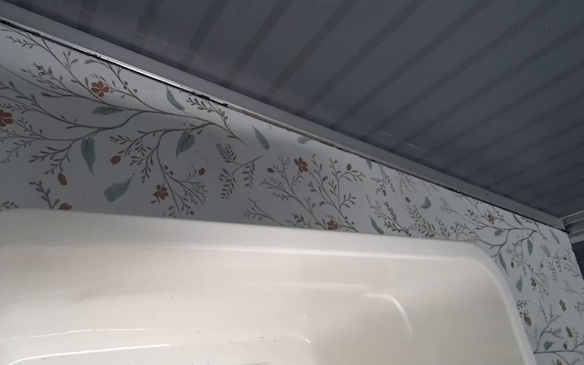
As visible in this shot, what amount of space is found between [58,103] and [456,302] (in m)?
0.353

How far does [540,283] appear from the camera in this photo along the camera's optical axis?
71.5 cm

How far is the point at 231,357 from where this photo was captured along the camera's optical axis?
33.2 centimetres

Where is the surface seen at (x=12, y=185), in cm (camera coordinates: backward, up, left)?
(-27.7, -0.1, 21.5)

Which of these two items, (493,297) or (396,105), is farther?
(396,105)

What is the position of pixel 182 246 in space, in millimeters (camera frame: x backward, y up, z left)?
(-161, -24, 45)

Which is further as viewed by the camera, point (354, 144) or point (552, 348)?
point (552, 348)

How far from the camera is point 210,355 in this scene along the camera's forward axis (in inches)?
12.63

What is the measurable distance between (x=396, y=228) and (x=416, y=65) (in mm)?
182

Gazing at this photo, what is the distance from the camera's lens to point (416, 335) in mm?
332

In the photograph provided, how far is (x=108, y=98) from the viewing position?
1.196 feet

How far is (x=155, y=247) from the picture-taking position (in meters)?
0.153

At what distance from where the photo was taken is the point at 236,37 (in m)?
0.447

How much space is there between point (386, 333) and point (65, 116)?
323 mm

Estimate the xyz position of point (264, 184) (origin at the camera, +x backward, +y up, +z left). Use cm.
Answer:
(-44.4, -0.3, 3.3)

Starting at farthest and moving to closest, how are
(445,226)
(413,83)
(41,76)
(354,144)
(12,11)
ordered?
(445,226)
(354,144)
(413,83)
(12,11)
(41,76)

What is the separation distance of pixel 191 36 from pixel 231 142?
11.4cm

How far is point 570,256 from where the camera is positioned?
2.691 feet

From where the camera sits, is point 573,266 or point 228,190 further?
point 573,266

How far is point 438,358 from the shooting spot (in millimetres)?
313

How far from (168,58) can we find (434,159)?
1.426 ft

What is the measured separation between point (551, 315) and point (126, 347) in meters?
0.659

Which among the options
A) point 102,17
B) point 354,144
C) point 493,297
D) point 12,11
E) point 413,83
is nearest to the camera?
point 493,297
